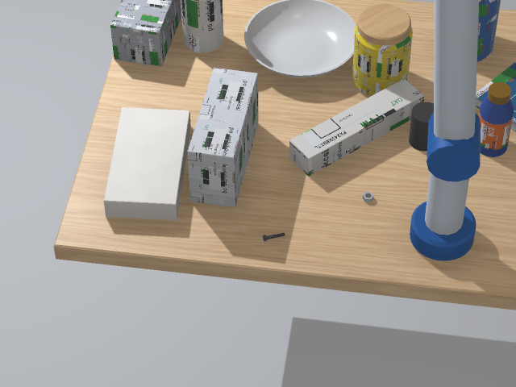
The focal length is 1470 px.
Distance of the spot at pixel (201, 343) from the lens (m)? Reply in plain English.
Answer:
Estimated at 2.57 m.
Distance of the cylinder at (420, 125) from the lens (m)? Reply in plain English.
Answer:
Estimated at 1.99 m.
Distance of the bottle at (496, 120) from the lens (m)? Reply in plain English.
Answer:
Estimated at 1.97 m.
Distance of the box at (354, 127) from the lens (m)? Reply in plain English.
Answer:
Estimated at 2.01 m.
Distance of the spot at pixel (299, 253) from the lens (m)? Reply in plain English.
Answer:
Estimated at 1.91 m.
